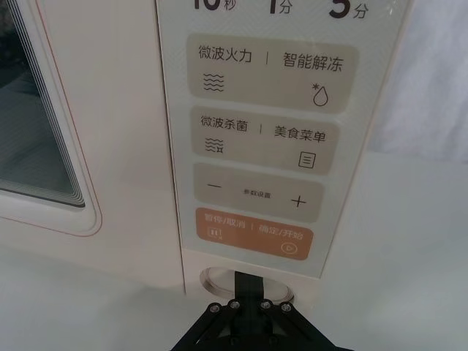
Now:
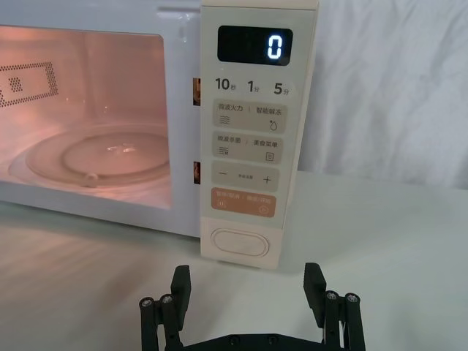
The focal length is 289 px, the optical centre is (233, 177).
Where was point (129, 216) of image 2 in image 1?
hidden
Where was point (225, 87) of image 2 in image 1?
[212, 4]
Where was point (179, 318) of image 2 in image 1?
on the gripper
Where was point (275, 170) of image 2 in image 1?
[316, 184]
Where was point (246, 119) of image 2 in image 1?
[259, 81]
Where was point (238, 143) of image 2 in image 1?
[244, 132]
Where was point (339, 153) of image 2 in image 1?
[382, 122]
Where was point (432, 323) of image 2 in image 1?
out of view
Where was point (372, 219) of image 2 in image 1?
[438, 225]
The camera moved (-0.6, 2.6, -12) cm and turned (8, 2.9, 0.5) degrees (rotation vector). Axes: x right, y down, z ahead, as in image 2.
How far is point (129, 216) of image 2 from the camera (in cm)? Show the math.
In image 1: hidden, so can't triangulate
Estimated depth ≈ 33.4 cm
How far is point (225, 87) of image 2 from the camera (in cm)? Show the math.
In image 1: (212, 4)
Lens distortion: small
Without the rotation = (212, 4) rotated by (-8, -2.9, -0.5) degrees = (198, 54)
Shift in y = 54 − 87 = -33 px
Pixels from centre = 54 − 177 = -123 px
Depth = (focal length × move down − pixels from centre × move ahead) / shift = (289 × 2.6 − (-123) × (-12)) / (-33) = (751.4 − 1476) / (-33) = -724.6 / (-33) = 22.0 cm
